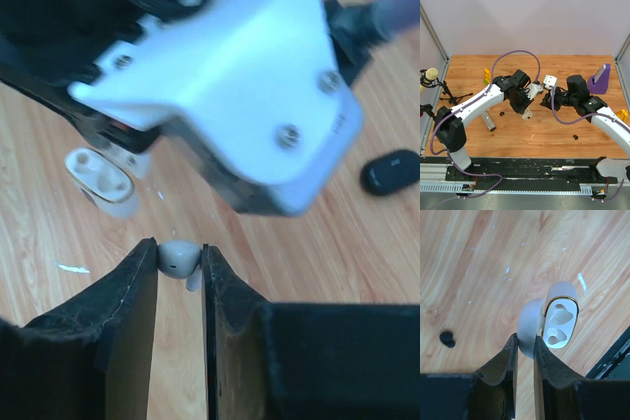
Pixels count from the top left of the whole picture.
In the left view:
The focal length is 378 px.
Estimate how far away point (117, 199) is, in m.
0.219
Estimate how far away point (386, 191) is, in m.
0.366
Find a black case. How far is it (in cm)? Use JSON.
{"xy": [394, 171], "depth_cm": 36.5}
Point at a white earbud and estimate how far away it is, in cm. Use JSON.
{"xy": [177, 257], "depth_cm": 14.1}
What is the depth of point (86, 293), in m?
0.093
